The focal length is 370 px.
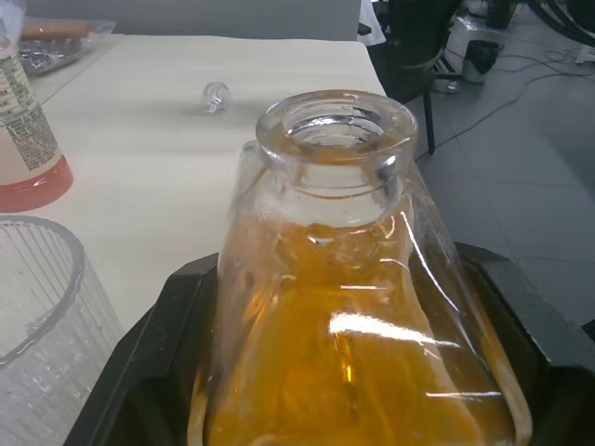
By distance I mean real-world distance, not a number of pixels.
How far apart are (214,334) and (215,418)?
1.4 cm

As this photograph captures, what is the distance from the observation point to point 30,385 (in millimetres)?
94

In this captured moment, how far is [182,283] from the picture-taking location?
7.2cm

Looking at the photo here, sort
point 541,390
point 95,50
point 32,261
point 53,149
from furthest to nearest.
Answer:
point 95,50 > point 53,149 > point 32,261 > point 541,390

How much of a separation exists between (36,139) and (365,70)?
16.07 inches

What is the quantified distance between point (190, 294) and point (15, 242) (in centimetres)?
9.8

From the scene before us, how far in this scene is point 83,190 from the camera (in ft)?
0.969

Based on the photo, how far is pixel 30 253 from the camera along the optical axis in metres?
0.129

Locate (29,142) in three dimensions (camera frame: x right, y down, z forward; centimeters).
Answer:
(-18.3, -5.4, 25.2)

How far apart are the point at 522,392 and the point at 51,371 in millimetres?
111

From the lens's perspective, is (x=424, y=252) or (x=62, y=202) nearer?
(x=424, y=252)

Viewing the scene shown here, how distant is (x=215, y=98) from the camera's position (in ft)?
1.353

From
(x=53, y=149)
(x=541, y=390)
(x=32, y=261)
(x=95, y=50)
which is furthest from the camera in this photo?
(x=95, y=50)

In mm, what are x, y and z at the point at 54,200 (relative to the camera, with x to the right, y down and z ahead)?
(-184, -16, 280)

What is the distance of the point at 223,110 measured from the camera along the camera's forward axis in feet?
1.313

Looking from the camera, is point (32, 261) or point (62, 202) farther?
point (62, 202)

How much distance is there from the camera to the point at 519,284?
0.068 meters

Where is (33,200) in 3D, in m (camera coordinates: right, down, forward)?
(-0.191, -0.015, 0.267)

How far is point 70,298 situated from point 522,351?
0.351 ft

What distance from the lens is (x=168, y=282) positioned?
0.073 meters

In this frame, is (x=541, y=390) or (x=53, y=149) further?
(x=53, y=149)

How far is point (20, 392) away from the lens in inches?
3.64
